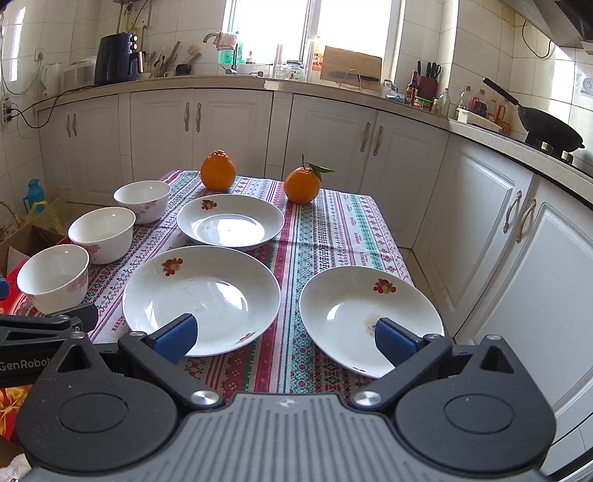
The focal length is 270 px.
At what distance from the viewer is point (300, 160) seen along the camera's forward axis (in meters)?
1.226

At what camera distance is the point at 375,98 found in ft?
3.260

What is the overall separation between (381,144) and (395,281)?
0.985 metres

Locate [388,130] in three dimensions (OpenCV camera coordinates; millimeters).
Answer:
(458, -561, 1097)

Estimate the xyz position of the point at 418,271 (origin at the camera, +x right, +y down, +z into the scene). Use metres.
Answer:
(0.671, 0.083, 1.292)

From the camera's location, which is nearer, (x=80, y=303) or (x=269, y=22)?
(x=80, y=303)

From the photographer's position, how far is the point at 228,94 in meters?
1.070

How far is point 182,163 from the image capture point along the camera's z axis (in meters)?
1.268

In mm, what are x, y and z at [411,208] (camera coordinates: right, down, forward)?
(638, -234, 1298)

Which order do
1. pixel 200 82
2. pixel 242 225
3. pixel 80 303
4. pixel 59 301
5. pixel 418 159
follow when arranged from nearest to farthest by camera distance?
1. pixel 59 301
2. pixel 80 303
3. pixel 242 225
4. pixel 200 82
5. pixel 418 159

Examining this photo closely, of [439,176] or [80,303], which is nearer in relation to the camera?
[80,303]

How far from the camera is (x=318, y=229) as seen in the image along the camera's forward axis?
0.523 metres

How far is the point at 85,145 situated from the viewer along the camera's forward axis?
1.206m

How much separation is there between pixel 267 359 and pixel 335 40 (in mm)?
1817

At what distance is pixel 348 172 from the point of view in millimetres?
1239

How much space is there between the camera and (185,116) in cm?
113.1

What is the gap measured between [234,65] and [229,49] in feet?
0.364

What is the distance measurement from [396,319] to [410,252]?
1.222m

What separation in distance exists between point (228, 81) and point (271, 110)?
238 millimetres

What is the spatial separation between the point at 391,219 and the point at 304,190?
0.912 m

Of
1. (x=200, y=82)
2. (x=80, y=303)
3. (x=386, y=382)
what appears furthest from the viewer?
(x=200, y=82)

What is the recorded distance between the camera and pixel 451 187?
1.054 m
